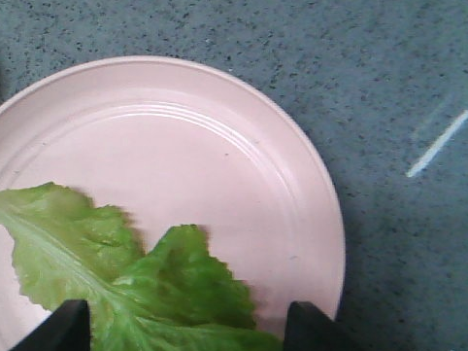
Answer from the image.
To bring the tool in line with the pink plate, nudge it left.
The approach depth from the fingertips to the pink plate is about 16.1 centimeters.
